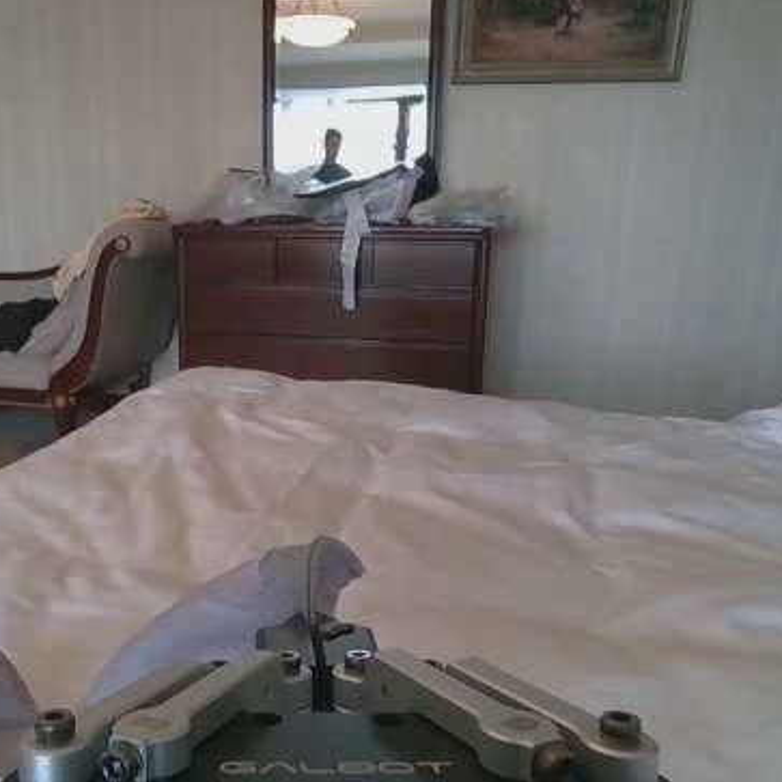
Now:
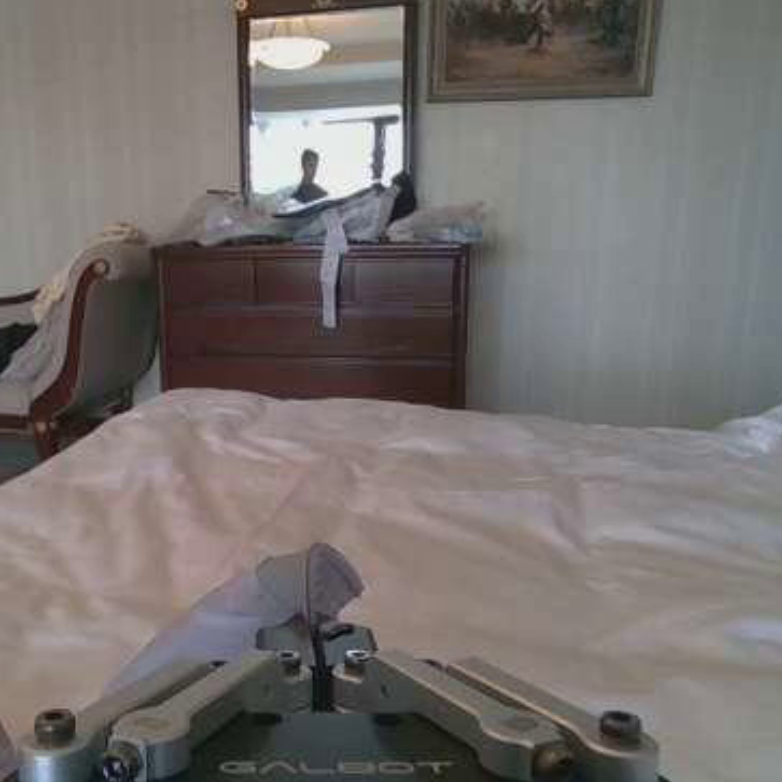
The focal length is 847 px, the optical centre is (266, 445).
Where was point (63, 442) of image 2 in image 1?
[82, 417]
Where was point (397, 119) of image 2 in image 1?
[422, 100]
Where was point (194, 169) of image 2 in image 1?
[217, 148]
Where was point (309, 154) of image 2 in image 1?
[332, 133]
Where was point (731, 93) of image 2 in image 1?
[762, 80]
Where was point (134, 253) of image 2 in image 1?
[155, 230]
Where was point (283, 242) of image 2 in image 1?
[304, 222]
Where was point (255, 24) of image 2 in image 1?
[281, 1]
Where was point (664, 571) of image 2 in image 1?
[672, 558]
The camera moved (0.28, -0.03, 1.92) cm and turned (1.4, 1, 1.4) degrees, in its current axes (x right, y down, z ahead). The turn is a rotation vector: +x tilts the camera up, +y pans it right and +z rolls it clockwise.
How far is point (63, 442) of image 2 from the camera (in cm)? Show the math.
In image 1: (82, 417)
Lens distortion: small
With the camera's turn undone = (82, 417) rotated by (-1.4, -1, -1.4) degrees = (66, 442)
Disparity in x = 66 − 63 = 3 px, too small to triangulate
Estimated depth ≈ 336.3 cm
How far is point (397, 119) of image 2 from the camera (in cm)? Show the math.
In image 1: (422, 100)
Lens distortion: small
With the camera's turn undone = (422, 100) rotated by (-1.4, -1, -1.4) degrees = (397, 121)
Disparity in y = 121 − 119 = 2 px, too small to triangulate
Estimated depth ≈ 327.7 cm
